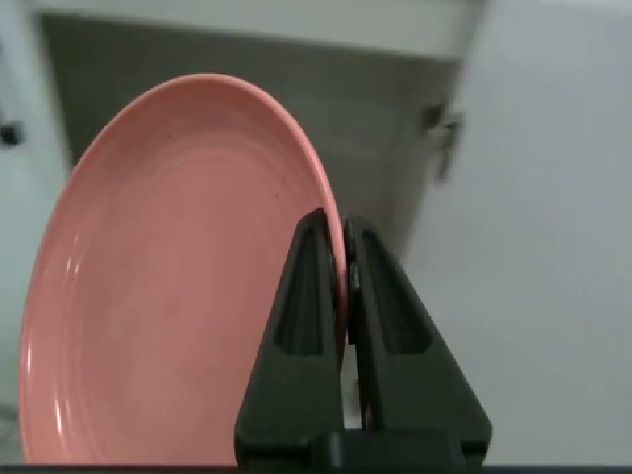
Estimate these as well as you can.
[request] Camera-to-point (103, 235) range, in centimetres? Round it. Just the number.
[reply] 19
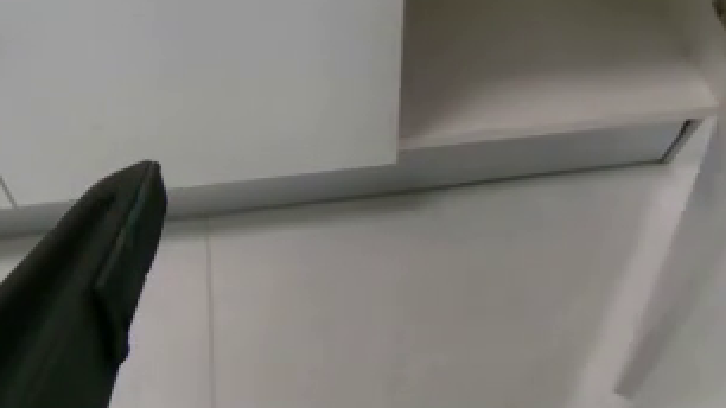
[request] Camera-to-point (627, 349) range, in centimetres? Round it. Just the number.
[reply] 77
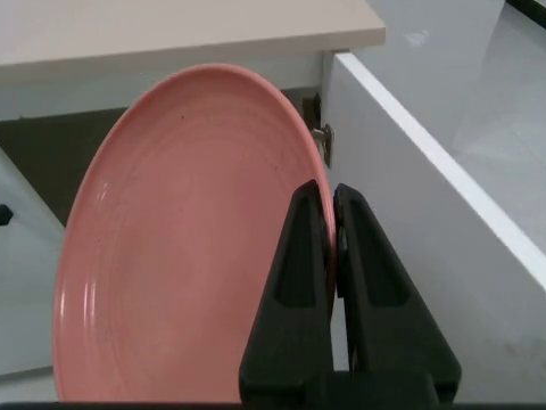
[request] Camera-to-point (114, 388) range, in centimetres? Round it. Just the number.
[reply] 17
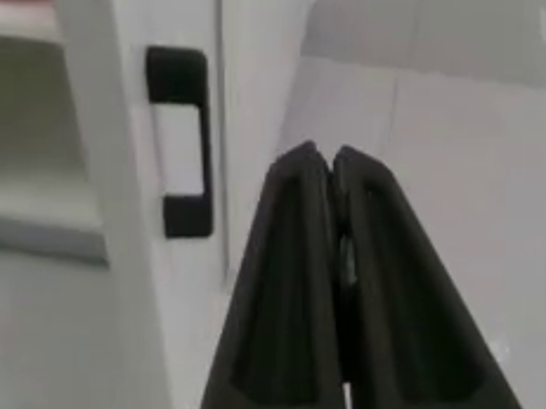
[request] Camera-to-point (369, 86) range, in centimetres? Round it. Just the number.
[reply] 122
